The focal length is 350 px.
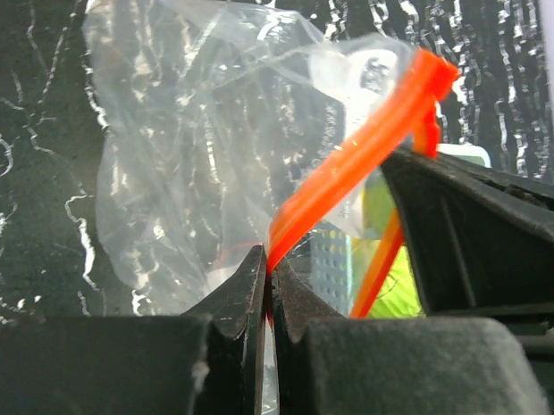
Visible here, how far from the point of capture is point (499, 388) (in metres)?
0.03

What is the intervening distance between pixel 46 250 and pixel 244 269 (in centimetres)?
25.2

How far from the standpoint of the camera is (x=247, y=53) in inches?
14.23

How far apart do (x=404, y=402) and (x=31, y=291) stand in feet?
1.10

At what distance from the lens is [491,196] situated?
131 mm

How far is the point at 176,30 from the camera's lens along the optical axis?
338 mm

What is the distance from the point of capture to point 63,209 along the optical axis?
0.965 feet

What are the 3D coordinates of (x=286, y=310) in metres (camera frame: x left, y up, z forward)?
(-0.002, -0.024, 0.081)

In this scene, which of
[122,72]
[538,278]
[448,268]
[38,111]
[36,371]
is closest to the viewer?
[36,371]

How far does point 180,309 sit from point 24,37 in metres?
0.27

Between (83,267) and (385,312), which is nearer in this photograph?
(83,267)

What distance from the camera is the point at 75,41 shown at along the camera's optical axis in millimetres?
302

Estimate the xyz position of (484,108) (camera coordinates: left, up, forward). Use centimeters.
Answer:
(-32.0, 15.3, 53.9)

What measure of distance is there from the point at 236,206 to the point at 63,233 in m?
0.15

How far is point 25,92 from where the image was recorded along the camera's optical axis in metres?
0.28

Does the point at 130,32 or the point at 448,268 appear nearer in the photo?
the point at 448,268

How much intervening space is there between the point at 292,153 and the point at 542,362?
27.2cm

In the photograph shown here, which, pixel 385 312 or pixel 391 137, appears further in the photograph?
pixel 385 312

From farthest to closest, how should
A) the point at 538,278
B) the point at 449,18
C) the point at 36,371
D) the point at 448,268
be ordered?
1. the point at 449,18
2. the point at 448,268
3. the point at 538,278
4. the point at 36,371

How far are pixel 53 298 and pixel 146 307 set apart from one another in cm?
7.6

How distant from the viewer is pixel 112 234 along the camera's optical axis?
0.31 metres

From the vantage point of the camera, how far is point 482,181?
0.480ft

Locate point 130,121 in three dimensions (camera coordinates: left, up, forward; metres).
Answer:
(0.134, 0.079, 0.320)
